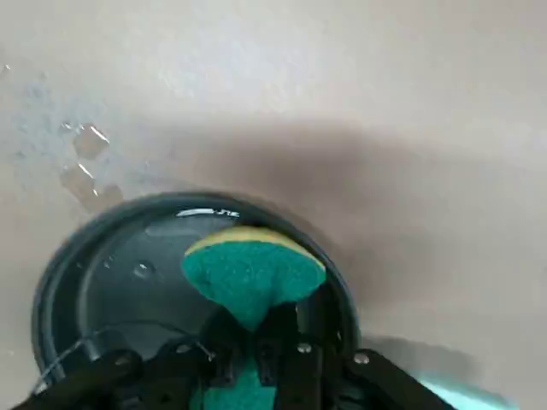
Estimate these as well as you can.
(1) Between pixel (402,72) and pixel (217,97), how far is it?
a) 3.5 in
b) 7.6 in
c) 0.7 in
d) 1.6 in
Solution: a)
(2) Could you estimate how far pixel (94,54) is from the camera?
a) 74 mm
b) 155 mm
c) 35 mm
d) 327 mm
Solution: b)
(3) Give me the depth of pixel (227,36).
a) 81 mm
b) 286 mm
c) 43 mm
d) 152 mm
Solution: d)
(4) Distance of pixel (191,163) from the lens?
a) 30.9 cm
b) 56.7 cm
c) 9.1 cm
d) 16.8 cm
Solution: d)
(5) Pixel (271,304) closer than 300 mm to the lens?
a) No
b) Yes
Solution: b)
